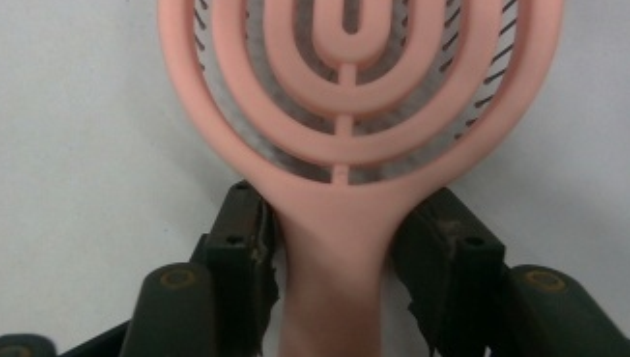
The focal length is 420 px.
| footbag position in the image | not in this picture |
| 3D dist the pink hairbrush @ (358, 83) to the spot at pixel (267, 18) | 20 mm |
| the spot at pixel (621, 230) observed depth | 114 mm |
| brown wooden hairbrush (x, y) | no brown wooden hairbrush in view |
